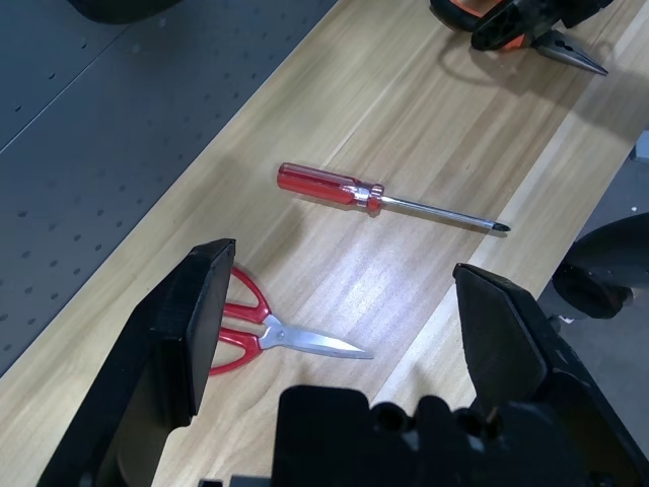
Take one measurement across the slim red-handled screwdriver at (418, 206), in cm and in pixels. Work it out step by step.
True size ≈ 18.0 cm
Edge pixels: (278, 174), (509, 228)
Size in the image = √((509 − 278)² + (228 − 174)²) = 237 px
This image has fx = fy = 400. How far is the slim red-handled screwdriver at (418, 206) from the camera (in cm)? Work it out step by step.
Distance from the camera = focal length × true size ÷ size in the image = 400 × 18.0 ÷ 237 = 30.4 cm
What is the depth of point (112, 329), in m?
0.334
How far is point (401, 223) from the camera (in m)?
0.312
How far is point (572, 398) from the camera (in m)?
0.074
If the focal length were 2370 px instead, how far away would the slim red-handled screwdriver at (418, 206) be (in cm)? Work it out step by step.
Distance from the camera = focal length × true size ÷ size in the image = 2370 × 18.0 ÷ 237 = 180.0 cm
